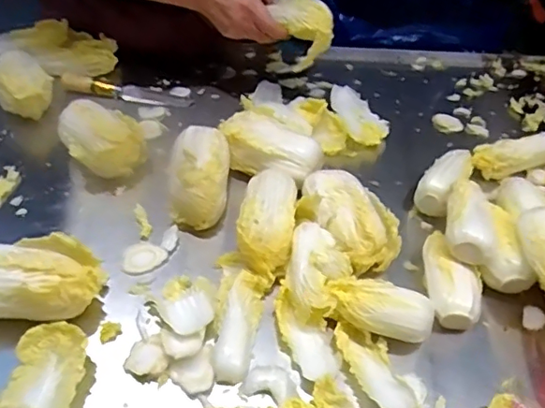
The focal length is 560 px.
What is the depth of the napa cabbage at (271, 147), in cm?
72.9
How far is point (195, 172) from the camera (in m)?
0.656
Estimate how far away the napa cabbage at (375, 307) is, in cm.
56.6
